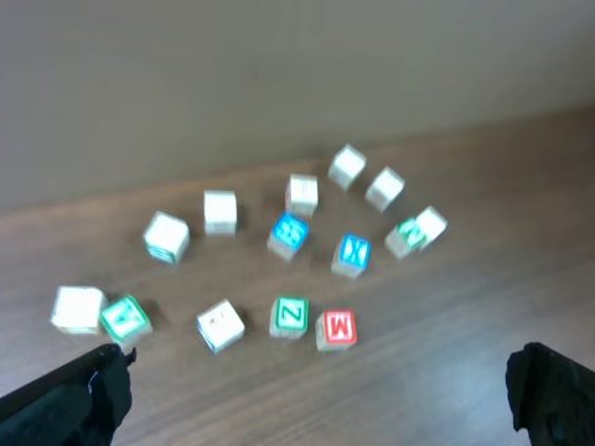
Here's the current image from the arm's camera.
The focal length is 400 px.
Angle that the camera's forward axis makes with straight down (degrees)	32 degrees
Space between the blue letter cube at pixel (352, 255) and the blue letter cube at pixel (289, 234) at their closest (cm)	3.4 cm
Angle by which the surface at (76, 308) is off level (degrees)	3 degrees
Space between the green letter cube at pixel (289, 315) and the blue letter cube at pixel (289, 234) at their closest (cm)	4.9 cm
